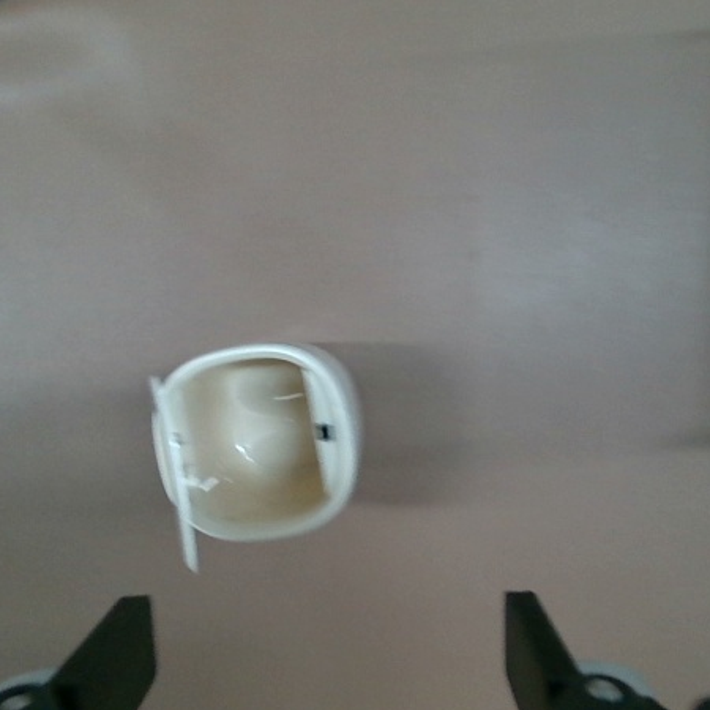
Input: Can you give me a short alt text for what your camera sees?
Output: A small, glossy white container with an open top sits on a plain surface in front of two dark gripper fingers.
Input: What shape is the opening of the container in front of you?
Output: It is roughly a square with rounded corners.
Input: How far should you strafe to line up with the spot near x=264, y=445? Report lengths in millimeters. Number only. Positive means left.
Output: 72
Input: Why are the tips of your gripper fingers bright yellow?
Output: They're not yellow; they're black.
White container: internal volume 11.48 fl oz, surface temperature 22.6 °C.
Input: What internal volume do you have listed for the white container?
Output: 11.48 fl oz
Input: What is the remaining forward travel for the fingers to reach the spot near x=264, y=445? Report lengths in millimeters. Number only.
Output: 291
